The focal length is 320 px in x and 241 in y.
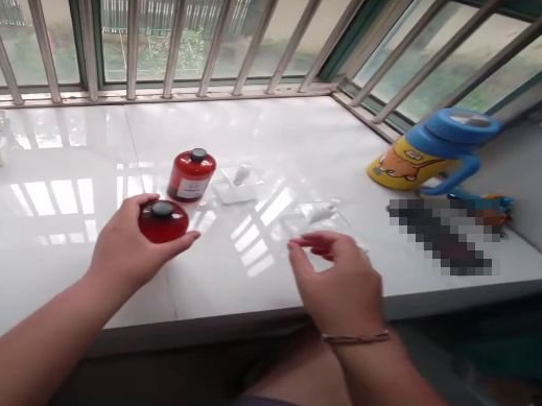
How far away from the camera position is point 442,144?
0.69m

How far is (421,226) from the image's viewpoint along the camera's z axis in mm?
791

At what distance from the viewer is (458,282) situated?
0.70 meters

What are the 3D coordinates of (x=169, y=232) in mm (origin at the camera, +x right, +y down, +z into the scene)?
(-116, 51, 388)

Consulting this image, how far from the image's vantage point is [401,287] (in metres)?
0.77

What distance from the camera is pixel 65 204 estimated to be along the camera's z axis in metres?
1.20

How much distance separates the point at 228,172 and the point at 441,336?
1.04m

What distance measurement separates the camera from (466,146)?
2.253 ft

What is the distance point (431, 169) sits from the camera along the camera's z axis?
2.473 feet

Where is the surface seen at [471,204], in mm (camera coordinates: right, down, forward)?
(351, -8, 831)

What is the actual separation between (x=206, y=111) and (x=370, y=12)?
0.49 m

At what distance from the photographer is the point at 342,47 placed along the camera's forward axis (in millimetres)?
957

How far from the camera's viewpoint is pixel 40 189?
106.3 centimetres

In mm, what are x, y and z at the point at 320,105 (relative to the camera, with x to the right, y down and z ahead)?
(134, -355, 985)
